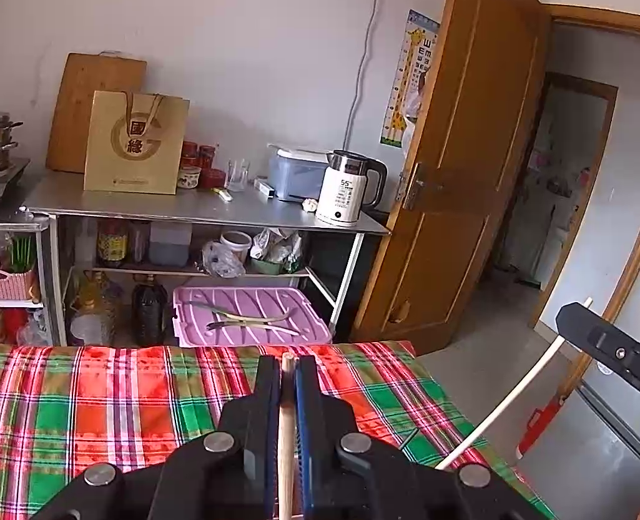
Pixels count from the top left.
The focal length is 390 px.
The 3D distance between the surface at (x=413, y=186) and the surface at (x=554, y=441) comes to 101 centimetres.
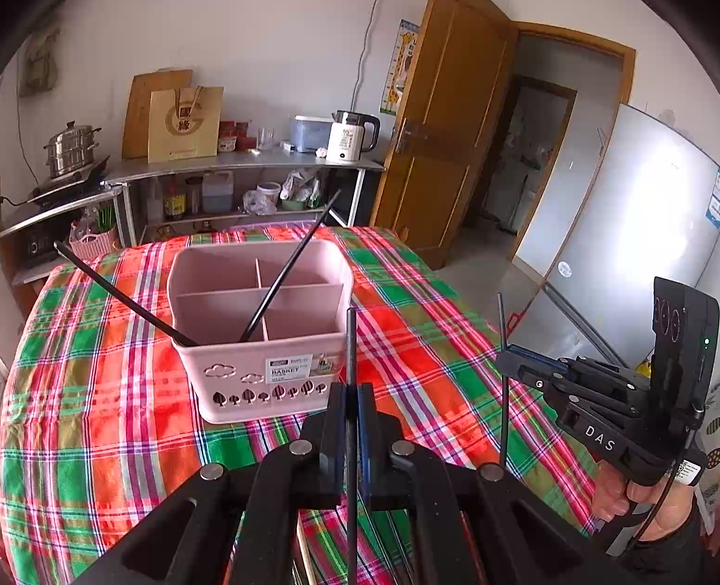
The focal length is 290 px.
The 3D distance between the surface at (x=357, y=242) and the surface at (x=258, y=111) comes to 114 centimetres.
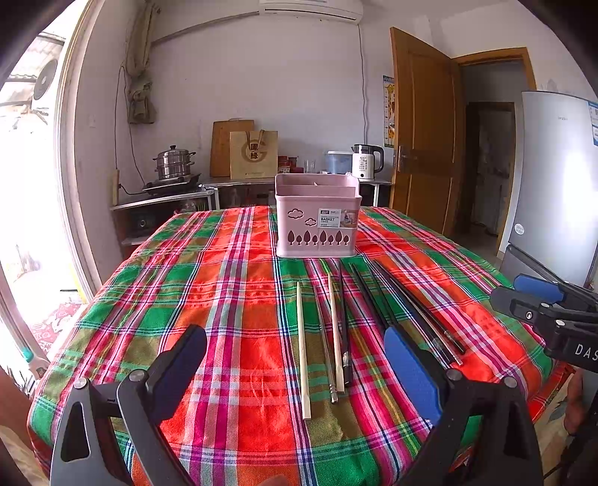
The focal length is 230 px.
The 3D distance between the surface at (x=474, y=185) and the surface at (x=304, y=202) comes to 355 centimetres.
